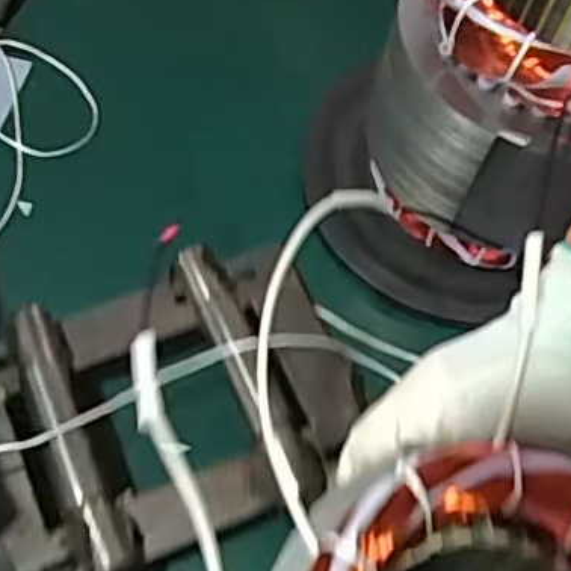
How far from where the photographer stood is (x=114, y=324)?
47.3 cm

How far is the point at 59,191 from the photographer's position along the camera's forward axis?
1.791 feet

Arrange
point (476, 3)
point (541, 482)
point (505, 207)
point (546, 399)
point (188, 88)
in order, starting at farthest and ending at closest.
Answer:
point (188, 88), point (505, 207), point (476, 3), point (546, 399), point (541, 482)

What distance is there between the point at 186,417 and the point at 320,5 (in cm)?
31.6

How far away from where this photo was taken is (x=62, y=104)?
1.864 feet

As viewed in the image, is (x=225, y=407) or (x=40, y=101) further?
(x=40, y=101)

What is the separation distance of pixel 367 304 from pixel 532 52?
0.180m

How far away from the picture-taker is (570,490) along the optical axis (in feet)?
0.975

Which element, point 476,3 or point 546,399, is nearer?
point 546,399

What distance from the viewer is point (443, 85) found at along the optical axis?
0.439m

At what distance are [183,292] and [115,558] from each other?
0.477 feet

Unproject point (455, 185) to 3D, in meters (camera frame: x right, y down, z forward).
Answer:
(0.085, -0.050, 0.453)

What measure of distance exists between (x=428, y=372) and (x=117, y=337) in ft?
0.597

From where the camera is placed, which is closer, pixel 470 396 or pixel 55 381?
pixel 470 396

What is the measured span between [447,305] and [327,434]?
11.2 cm

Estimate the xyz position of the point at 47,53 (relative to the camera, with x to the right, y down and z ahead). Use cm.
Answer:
(-15.9, -15.5, 58.7)

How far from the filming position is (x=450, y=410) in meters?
0.333

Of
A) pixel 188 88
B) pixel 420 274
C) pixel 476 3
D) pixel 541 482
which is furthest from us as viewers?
pixel 188 88

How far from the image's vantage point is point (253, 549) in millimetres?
441

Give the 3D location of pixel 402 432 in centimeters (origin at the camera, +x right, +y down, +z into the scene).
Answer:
(4.4, 5.5, 34.5)

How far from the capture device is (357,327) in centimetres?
51.7

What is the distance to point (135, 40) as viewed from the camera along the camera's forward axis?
609mm

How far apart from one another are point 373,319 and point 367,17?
0.743 feet
